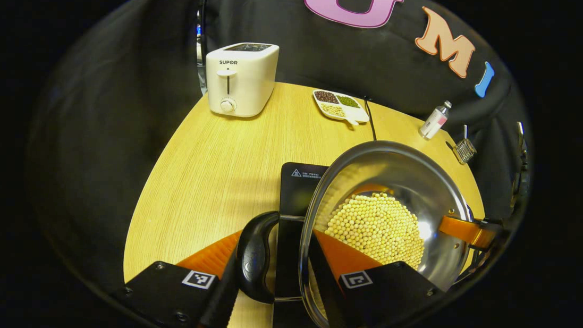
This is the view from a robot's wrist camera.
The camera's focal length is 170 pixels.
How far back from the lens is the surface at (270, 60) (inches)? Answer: 11.6
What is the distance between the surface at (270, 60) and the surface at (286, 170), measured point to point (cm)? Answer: 27.0
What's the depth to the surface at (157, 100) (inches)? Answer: 11.6
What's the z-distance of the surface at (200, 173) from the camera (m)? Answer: 0.249
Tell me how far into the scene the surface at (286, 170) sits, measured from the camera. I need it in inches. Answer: 8.9
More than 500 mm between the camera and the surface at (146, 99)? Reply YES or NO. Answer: NO.
